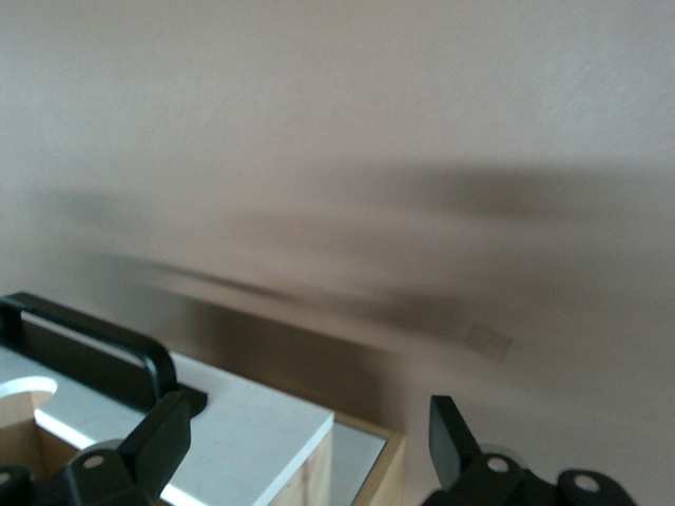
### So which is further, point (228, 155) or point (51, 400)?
point (228, 155)

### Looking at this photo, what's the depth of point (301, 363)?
roughly 37.2cm

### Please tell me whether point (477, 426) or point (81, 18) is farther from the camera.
point (81, 18)

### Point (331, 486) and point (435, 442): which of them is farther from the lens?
point (331, 486)

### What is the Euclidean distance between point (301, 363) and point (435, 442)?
roughly 24.5cm

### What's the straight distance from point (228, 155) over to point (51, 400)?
roughly 21.9cm

